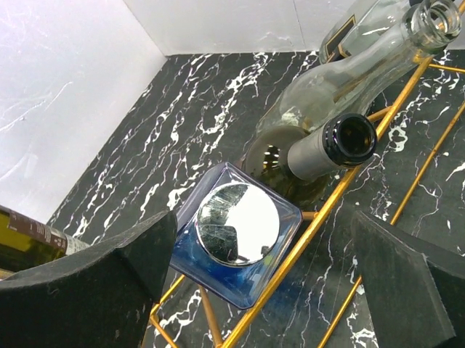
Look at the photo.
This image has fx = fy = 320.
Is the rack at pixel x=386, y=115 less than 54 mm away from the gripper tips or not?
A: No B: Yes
A: No
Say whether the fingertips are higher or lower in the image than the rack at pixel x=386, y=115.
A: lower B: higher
A: lower
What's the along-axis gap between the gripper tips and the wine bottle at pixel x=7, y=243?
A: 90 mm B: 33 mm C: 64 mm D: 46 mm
A: 90 mm
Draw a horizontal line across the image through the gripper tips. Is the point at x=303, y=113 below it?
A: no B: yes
A: no
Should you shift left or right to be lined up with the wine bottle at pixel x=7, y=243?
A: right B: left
B: left
